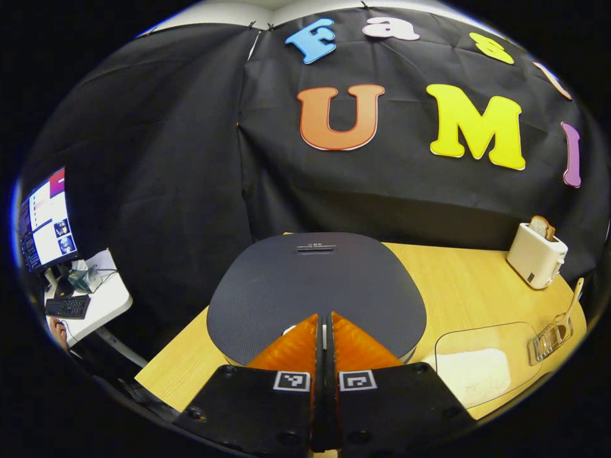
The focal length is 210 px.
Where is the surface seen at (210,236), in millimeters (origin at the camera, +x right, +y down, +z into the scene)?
(-400, 34, 787)

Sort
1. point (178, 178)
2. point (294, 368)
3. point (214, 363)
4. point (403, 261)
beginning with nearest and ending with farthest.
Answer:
point (294, 368)
point (214, 363)
point (403, 261)
point (178, 178)

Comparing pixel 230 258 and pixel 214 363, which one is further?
pixel 230 258

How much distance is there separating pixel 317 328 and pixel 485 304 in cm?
43.3

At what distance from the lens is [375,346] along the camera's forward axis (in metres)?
0.088

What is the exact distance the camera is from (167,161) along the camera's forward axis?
0.578 meters

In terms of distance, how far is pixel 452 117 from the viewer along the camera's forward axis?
0.373 m

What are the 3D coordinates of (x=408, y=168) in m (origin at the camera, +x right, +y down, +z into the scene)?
(0.295, -0.202, 0.509)

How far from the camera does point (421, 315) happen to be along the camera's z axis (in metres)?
0.123

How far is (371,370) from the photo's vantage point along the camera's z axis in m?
0.060

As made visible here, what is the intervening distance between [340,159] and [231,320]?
58.8cm

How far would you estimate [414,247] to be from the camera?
22.90 inches

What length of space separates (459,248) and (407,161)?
1.247 ft

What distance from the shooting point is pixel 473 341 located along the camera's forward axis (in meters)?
0.204

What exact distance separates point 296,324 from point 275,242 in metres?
0.138

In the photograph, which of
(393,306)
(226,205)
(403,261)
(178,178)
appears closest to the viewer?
(393,306)

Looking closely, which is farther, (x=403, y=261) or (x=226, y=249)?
(x=226, y=249)

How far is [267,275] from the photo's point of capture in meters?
0.188

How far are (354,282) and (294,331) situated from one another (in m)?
0.081

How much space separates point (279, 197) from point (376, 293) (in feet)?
2.250

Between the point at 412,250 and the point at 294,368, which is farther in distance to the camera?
the point at 412,250

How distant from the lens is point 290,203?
77.8 centimetres

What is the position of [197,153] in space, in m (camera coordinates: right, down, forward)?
(-0.422, -0.325, 0.647)
